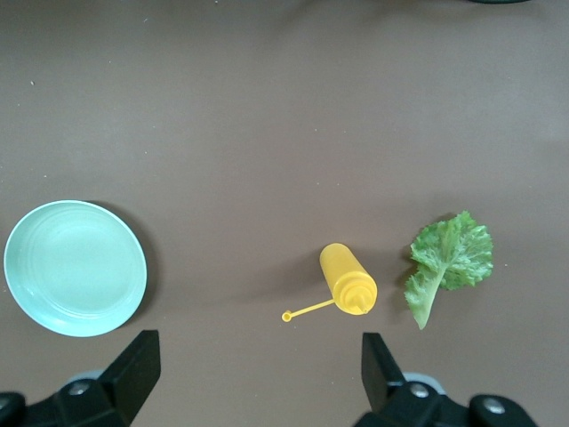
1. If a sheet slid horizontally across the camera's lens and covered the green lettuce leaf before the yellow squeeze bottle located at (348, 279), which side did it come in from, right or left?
right
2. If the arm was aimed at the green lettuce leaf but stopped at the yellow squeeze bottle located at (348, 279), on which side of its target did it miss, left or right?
left
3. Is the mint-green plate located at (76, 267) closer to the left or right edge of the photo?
left
